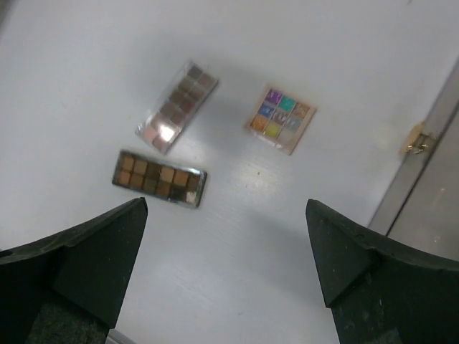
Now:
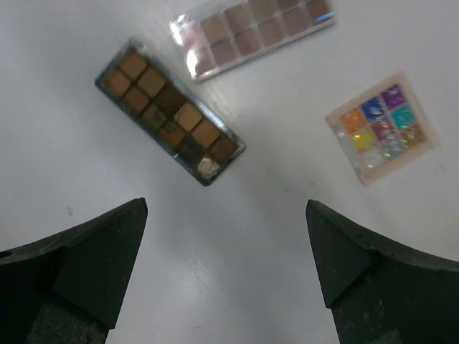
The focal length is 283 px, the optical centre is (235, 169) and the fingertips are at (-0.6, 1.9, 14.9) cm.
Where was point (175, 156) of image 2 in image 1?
[169, 200]
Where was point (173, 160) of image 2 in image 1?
[170, 203]
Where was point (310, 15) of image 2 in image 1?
[202, 85]
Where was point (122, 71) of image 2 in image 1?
[124, 169]
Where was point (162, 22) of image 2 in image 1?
[132, 133]
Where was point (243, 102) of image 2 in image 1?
[194, 150]
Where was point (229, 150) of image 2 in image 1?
[197, 180]
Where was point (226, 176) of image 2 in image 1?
[204, 197]
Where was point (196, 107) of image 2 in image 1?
[169, 167]
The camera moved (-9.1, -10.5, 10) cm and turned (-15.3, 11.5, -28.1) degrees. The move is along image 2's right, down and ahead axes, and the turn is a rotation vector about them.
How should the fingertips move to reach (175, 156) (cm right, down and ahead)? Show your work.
In image 1: (169, 200)
Lens distortion: small
With the camera's turn undone = (169, 200) rotated by (15.3, -11.5, 28.1) degrees = (117, 73)
Shift in y = 73 − 156 = -83 px
Pixels from centre = 73 − 169 = -96 px
Depth = (focal length × move down − pixels from centre × move ahead) ÷ shift = (283 × (-10.5) − (-96) × 10) ÷ (-83) = (-2971.5 − (-960)) ÷ (-83) = -2011.5 ÷ (-83) = 24.2 cm
Right of the camera = (x − centre x) × depth ÷ focal length = (175 − 235) × 24.2 ÷ 283 = -5.1 cm
Down from the camera = (y − centre y) × depth ÷ focal length = (156 − 169) × 24.2 ÷ 283 = -1.1 cm
Offset = (right, down, depth) − fingertips = (-5.1, -1.1, 24.2) − (-0.6, 1.9, 14.9) = (-4.5, -3.0, 9.3) cm
Is that point where the fingertips would close? no
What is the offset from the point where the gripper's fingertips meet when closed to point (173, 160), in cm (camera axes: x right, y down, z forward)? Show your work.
In image 1: (170, 203)
Lens distortion: small
With the camera's turn undone = (170, 203) rotated by (15.3, -11.5, 28.1) degrees = (116, 77)
Shift in y = 77 − 160 = -83 px
Pixels from centre = 77 − 169 = -92 px
Depth = (focal length × move down − pixels from centre × move ahead) ÷ shift = (283 × (-10.5) − (-92) × 10) ÷ (-83) = (-2971.5 − (-920)) ÷ (-83) = -2051.5 ÷ (-83) = 24.7 cm
Right of the camera = (x − centre x) × depth ÷ focal length = (173 − 235) × 24.7 ÷ 283 = -5.4 cm
Down from the camera = (y − centre y) × depth ÷ focal length = (160 − 169) × 24.7 ÷ 283 = -0.8 cm
Offset = (right, down, depth) − fingertips = (-5.4, -0.8, 24.7) − (-0.6, 1.9, 14.9) = (-4.8, -2.7, 9.8) cm
Is that point where the fingertips would close? no
